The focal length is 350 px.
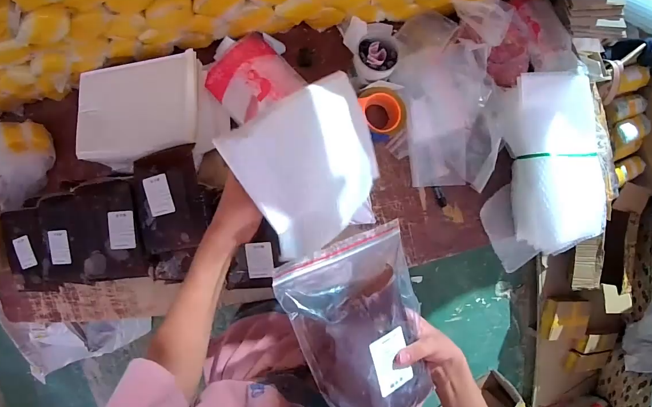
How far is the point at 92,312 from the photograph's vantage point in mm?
674

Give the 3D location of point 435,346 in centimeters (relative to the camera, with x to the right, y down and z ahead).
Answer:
(13.2, 17.2, 38.4)

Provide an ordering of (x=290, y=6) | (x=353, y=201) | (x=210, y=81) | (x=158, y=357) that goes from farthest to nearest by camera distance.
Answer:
(x=210, y=81)
(x=290, y=6)
(x=353, y=201)
(x=158, y=357)

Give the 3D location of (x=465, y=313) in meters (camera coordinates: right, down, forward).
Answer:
(0.640, 0.510, 1.473)

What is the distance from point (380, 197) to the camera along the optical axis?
0.73 m

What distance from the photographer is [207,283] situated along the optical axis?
0.37 metres

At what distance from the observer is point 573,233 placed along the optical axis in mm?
638

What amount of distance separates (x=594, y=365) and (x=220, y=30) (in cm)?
214.7

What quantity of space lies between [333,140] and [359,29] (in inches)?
14.02

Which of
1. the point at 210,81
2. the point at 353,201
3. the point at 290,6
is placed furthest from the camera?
the point at 210,81

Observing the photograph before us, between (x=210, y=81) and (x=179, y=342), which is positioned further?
(x=210, y=81)

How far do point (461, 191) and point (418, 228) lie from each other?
127 millimetres

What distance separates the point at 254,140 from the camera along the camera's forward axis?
1.273ft

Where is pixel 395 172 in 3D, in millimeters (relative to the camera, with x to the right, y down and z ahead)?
(147, -64, 730)

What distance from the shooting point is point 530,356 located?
1.49 metres

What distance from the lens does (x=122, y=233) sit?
56.2 cm

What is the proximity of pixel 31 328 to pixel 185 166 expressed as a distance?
1.01 meters

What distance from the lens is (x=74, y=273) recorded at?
55.6 cm

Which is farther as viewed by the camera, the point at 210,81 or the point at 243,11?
the point at 210,81

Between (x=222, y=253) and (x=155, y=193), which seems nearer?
(x=222, y=253)

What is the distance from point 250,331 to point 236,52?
539mm

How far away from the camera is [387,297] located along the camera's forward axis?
37.1cm

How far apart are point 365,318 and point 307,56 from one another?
54.7 cm
